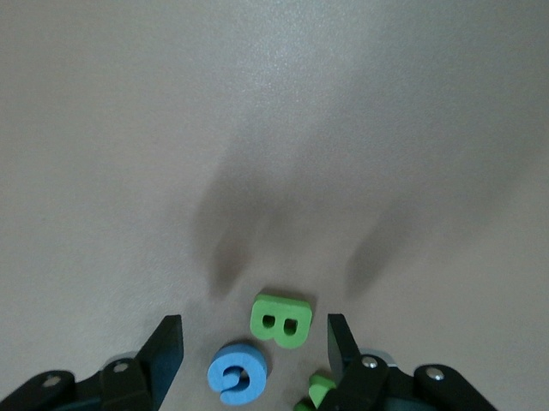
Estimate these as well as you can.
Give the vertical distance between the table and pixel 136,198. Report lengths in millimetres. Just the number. 0
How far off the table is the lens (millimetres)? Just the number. 169
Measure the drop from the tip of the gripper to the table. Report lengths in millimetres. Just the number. 18
